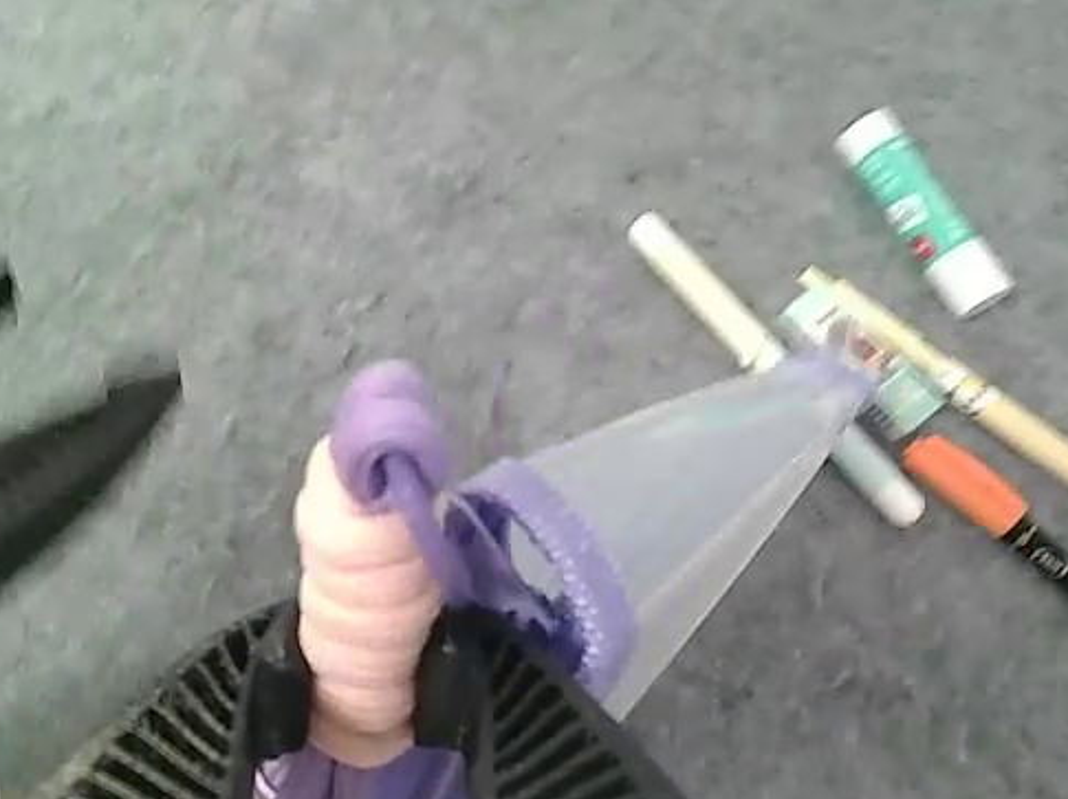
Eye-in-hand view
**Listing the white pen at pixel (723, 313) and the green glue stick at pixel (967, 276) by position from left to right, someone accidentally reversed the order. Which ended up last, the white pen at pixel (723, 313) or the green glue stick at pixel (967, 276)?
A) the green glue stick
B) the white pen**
B

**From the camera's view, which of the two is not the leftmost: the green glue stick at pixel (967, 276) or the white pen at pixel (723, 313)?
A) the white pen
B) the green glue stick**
B

